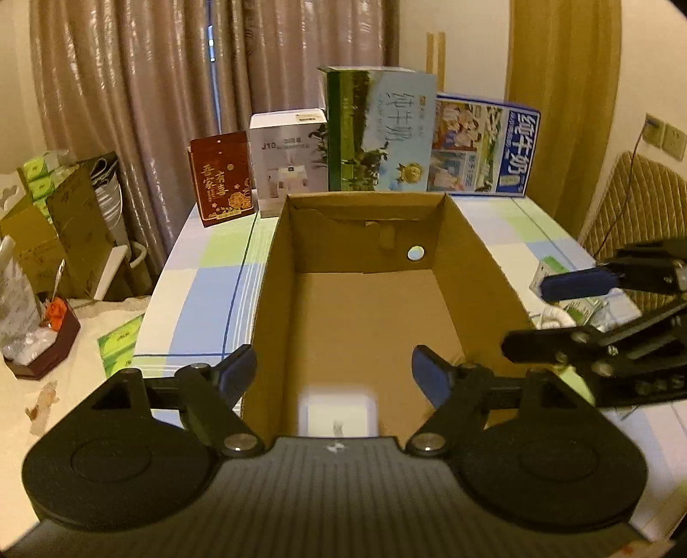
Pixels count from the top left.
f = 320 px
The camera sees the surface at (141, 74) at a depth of 102.4 centimetres.
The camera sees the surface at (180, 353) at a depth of 35.5 centimetres.
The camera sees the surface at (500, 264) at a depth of 48.6 centimetres.
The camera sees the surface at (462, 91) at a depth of 80.7 centimetres.
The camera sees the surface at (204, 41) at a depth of 100.9 centimetres.
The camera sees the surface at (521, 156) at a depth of 61.6 centimetres.
